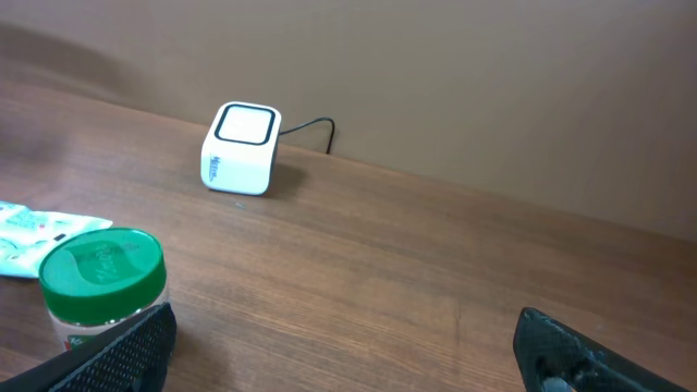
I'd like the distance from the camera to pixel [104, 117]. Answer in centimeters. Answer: About 62 cm.
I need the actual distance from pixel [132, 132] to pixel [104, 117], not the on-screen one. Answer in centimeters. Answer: About 9 cm.
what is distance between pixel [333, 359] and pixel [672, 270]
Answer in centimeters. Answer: About 51 cm.
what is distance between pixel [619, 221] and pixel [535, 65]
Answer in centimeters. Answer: About 31 cm.
